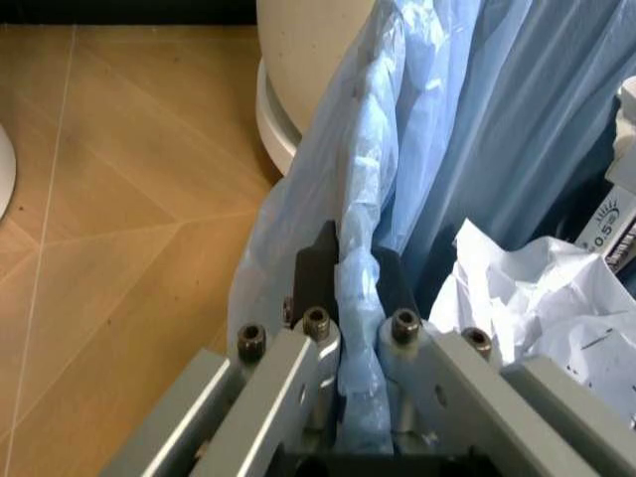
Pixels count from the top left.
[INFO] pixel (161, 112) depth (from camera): 0.625 m
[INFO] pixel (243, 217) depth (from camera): 0.555 m
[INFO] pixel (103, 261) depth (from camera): 0.472 m
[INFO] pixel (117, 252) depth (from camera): 0.482 m
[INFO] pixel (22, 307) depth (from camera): 0.425 m
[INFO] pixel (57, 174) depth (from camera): 0.522 m
